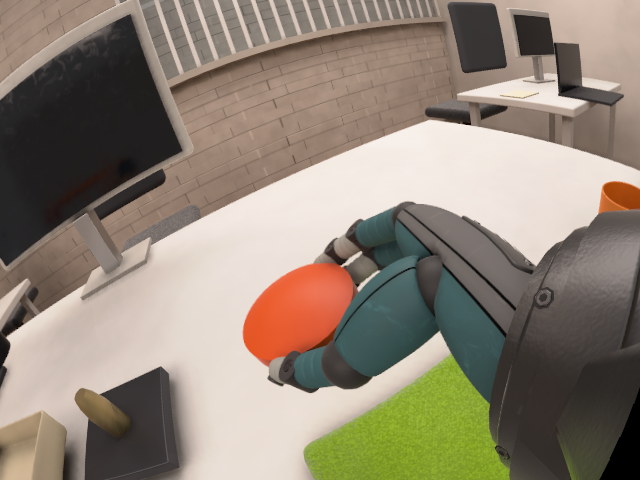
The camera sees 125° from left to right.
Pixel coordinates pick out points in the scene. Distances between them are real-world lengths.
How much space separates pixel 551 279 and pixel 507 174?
1.814ft

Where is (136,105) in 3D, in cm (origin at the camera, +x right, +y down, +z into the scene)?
(-39.8, -29.2, 50.5)

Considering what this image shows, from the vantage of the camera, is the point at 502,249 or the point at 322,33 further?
the point at 322,33

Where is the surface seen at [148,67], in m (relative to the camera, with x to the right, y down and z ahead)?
(-0.370, -0.372, 0.482)

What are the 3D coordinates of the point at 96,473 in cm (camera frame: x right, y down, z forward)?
(-23.2, 24.3, 17.1)

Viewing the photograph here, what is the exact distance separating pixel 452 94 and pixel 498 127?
0.714 metres

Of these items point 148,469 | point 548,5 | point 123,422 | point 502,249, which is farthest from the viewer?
point 548,5

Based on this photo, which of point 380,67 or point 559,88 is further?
point 380,67

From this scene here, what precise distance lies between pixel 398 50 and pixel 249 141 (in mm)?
1832

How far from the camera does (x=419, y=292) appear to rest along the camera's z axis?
73 millimetres

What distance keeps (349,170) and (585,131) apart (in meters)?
2.729

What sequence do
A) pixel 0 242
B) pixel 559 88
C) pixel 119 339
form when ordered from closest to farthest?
pixel 119 339
pixel 0 242
pixel 559 88

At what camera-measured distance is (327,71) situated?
2386 mm

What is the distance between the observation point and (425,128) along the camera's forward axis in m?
0.830

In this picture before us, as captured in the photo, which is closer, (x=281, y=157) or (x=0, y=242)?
(x=0, y=242)

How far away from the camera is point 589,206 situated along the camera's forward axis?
32.3 centimetres

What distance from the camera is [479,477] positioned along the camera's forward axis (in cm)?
12.7

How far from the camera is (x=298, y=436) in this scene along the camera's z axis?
0.217 m

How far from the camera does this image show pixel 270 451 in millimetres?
209

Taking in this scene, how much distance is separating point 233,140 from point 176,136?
189.0 cm

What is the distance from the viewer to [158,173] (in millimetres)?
1087

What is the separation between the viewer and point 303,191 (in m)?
0.663

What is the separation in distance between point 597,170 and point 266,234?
68.1 centimetres
